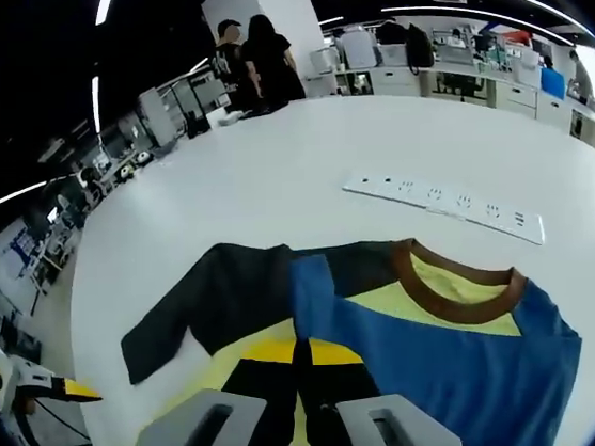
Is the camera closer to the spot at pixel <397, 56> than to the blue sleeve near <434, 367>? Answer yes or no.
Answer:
No
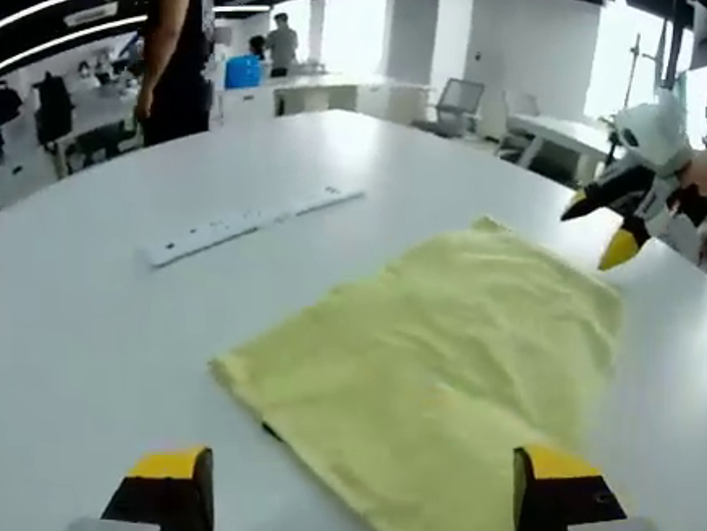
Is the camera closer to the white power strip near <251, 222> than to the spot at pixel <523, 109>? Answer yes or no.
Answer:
Yes
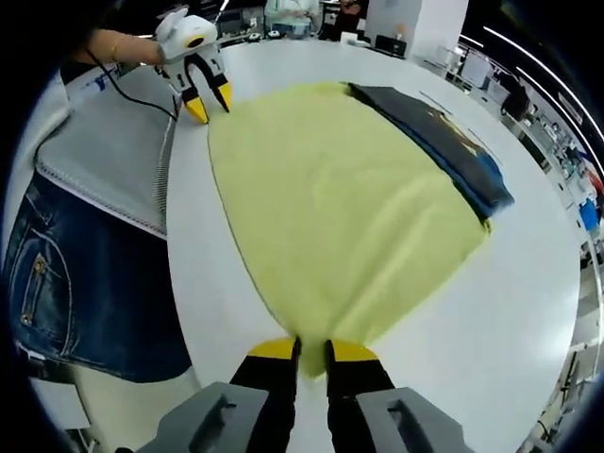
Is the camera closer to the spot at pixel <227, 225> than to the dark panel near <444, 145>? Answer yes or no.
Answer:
Yes
